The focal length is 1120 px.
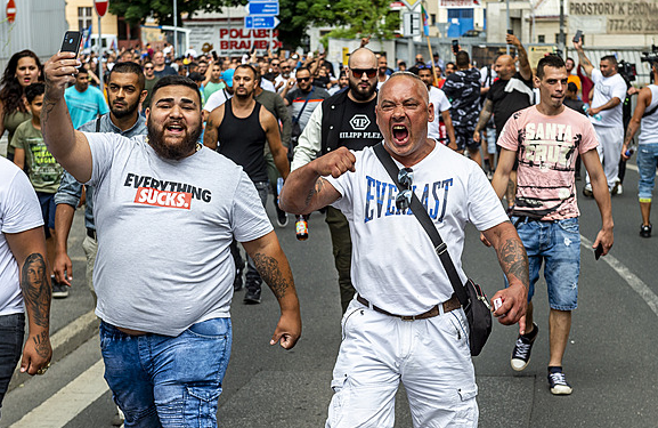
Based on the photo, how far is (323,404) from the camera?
6.54 m

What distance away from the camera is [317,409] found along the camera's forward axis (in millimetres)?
6455

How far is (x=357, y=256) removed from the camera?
15.0 ft

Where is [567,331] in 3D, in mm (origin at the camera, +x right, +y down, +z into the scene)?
(1503, 741, 7031)

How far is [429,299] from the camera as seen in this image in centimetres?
443

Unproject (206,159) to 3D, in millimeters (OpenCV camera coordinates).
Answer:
(-508, -228, 4656)

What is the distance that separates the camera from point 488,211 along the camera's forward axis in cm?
452

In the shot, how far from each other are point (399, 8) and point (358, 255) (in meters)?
35.7

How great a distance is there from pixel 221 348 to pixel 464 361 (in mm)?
998

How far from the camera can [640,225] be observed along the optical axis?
1332cm

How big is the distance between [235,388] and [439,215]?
9.43 feet

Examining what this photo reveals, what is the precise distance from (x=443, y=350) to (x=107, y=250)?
1407 millimetres

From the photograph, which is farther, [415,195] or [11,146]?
[11,146]

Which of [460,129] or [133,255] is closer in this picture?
[133,255]

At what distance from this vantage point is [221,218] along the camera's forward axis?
15.0ft

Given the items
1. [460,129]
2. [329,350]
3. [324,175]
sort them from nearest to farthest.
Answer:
[324,175]
[329,350]
[460,129]

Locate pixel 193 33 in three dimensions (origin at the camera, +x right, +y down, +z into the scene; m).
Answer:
(-8.04, -10.67, 66.23)

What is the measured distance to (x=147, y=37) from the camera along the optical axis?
78.5 metres

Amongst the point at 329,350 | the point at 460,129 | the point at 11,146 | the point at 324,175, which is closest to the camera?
the point at 324,175

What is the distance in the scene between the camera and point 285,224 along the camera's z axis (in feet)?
46.3

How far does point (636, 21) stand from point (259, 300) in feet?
145

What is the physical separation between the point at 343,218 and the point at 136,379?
3.02 meters

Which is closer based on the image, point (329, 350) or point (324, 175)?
point (324, 175)
